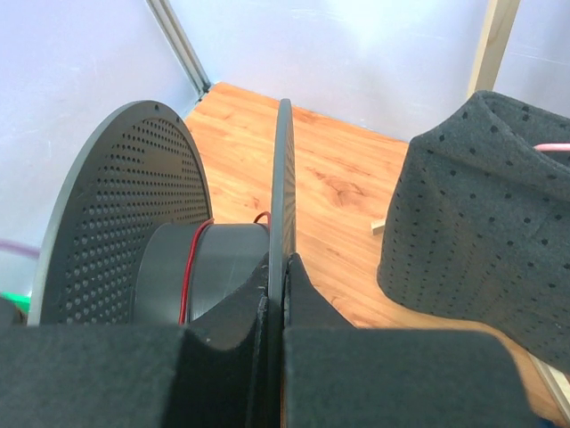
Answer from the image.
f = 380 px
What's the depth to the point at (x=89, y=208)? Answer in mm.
124 mm.
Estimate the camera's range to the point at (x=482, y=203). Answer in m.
0.27 m.
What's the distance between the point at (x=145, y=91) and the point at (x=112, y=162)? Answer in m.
0.80 m.
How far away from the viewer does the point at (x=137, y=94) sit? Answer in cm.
84 cm.
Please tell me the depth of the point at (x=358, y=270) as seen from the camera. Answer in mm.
622 mm.
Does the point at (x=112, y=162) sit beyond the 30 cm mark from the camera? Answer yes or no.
No.
